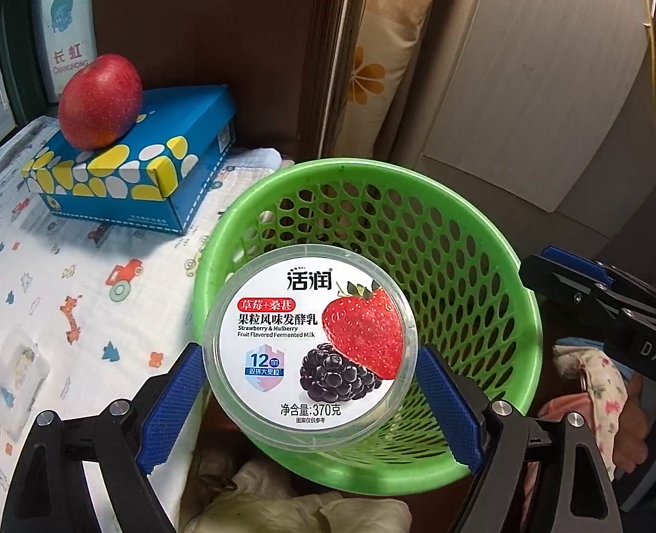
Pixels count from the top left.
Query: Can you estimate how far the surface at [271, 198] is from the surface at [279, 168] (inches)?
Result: My estimate is 3.7 inches.
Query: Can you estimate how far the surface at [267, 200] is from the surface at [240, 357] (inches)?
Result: My estimate is 6.1 inches.
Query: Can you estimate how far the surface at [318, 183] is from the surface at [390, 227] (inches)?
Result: My estimate is 3.8 inches.
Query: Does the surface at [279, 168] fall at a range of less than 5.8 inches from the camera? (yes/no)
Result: No
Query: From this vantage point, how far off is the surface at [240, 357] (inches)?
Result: 4.2 inches, roughly.
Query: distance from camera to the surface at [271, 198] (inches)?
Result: Around 9.2 inches.
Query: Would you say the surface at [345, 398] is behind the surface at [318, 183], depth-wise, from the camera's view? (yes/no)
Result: No
